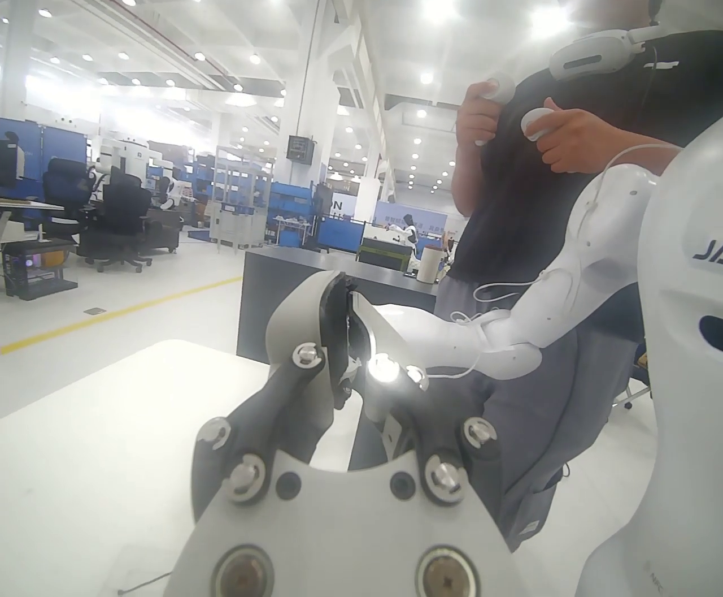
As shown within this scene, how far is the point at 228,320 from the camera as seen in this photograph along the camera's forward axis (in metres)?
2.481

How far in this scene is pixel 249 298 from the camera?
103.0 cm

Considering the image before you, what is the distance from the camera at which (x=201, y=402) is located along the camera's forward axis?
1.875 feet

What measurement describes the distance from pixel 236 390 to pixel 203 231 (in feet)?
22.589

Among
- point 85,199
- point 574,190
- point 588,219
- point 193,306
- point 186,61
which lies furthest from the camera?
point 186,61

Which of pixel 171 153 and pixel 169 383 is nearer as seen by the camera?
pixel 169 383

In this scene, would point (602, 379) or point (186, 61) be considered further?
point (186, 61)

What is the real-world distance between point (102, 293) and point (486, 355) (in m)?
3.326

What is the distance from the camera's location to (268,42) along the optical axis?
18.013 feet

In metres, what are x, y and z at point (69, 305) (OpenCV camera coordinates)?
(-2.377, 0.057, 2.127)

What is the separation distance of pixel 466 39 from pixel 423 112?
88.30 inches

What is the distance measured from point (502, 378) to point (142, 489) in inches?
23.50

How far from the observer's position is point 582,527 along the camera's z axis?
1.133 metres

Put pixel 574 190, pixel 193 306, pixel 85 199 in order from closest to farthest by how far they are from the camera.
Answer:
pixel 574 190, pixel 193 306, pixel 85 199

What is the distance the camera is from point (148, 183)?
4025mm

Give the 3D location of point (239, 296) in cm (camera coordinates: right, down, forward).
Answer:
(-131.4, -2.2, 315.1)

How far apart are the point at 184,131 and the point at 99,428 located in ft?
26.881

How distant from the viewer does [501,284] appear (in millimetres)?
517

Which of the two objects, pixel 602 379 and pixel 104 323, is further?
pixel 104 323

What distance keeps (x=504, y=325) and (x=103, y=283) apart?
3.646 meters

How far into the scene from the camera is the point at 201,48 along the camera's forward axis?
559.5 centimetres

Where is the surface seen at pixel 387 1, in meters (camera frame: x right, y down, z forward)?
(0.603, -4.906, 4.123)

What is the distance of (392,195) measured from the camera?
742.6 centimetres
